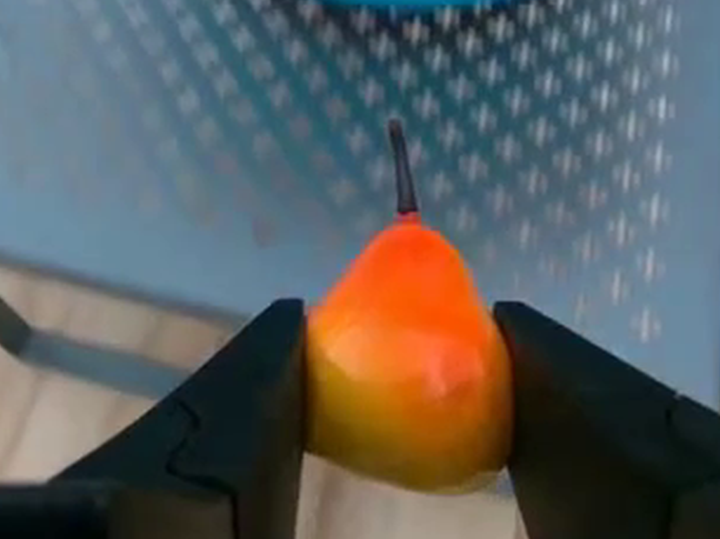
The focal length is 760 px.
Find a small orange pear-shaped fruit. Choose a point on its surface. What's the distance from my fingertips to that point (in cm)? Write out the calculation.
Where the fingertips would meet: pixel (404, 343), depth ≈ 11.0 cm
Small orange pear-shaped fruit: pixel (408, 356), depth ≈ 9.4 cm
Ahead = object depth − fingertip depth = 9.4 − 11.0 = -1.6 cm
Right of the fingertips ≈ -0.1 cm
Down from the fingertips ≈ -0.1 cm
Straight-line distance = √(ahead² + right² + down²) = √((-1.6)² + (-0.1)² + (-0.1)²) = 1.6 cm
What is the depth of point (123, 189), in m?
0.20
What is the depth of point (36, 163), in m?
0.20
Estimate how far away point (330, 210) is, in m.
0.20
